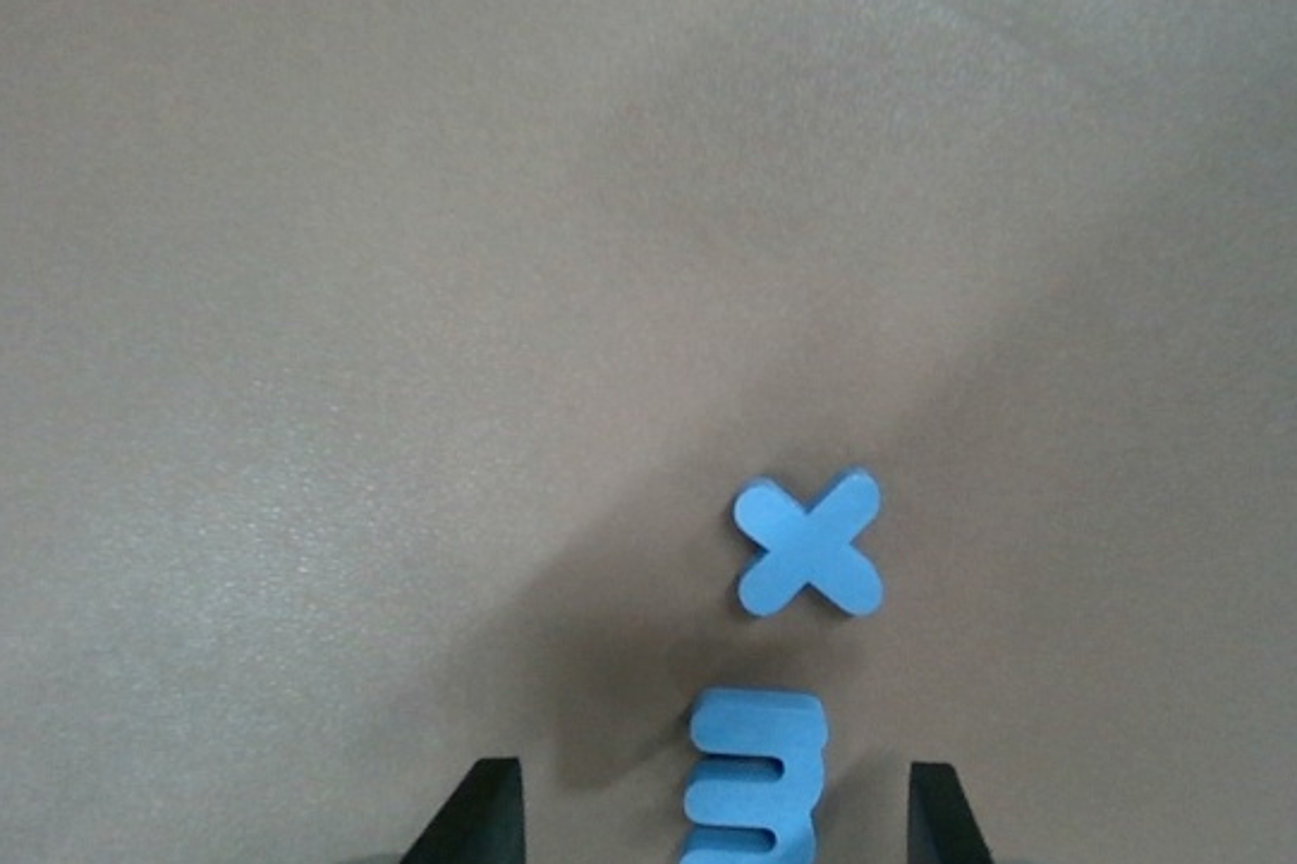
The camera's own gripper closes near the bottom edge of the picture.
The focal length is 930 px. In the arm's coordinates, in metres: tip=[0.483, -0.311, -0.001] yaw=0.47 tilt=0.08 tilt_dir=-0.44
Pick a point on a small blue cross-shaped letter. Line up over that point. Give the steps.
Small blue cross-shaped letter: at (807, 539)
Going straight down, the gripper lands at: (712, 834)
Gap right in the image ≈ 0.016 m
Gap up in the image ≈ 0.054 m
Image right, in the arm's axes = (cos(yaw), sin(yaw)) = (cos(0.47), sin(0.47)) = (0.892, 0.453)
Image up, in the arm's axes = (-sin(yaw), cos(yaw)) = (-0.453, 0.892)
Move = gap right × image right + gap up × image up = 0.016 × (0.892, 0.453) + 0.054 × (-0.453, 0.892) = (-0.010, 0.055) m
New position = tip + move = (0.483, -0.311) + (-0.010, 0.055) = (0.473, -0.256) m
Length of the move = √((-0.010)² + 0.055²) = 0.056 m
Lined up to begin with (within 0.02 m)? 0.056 ≥ 0.02, so no
